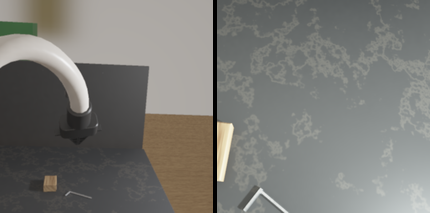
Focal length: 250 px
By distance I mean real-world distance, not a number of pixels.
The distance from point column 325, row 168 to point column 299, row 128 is 60 millimetres.
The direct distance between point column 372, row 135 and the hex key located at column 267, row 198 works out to 159 millimetres.
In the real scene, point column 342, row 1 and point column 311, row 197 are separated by 303 millimetres, point to point.
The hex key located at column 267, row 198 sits 288 millimetres from the camera.
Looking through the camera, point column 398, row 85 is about 384 millimetres away.
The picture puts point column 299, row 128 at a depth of 328 millimetres.
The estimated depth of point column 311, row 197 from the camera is 304 millimetres.
